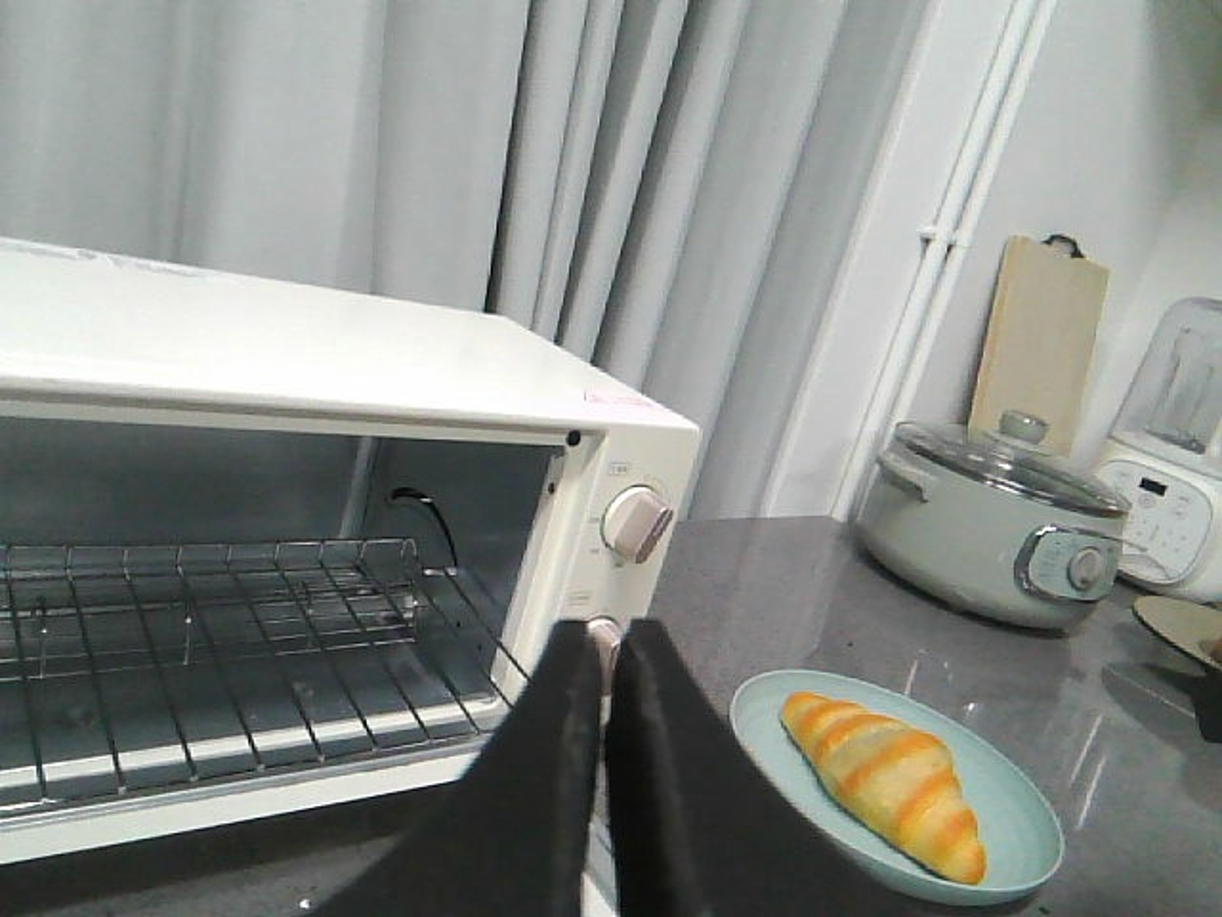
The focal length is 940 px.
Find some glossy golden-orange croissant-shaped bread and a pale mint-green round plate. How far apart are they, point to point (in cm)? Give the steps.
Glossy golden-orange croissant-shaped bread: pixel (884, 768), depth: about 53.8 cm
Pale mint-green round plate: pixel (1020, 830), depth: about 57.2 cm
Offset in the image plane: about 10.3 cm
Depth offset = 57.2 - 53.8 = 3.4 cm
Total distance = sqrt(offset in the image plane^2 + depth offset^2) = sqrt(10.3^2 + 3.4^2) = 10.8 cm
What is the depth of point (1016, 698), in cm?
77.0
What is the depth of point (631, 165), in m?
0.796
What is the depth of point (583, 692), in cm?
9.2
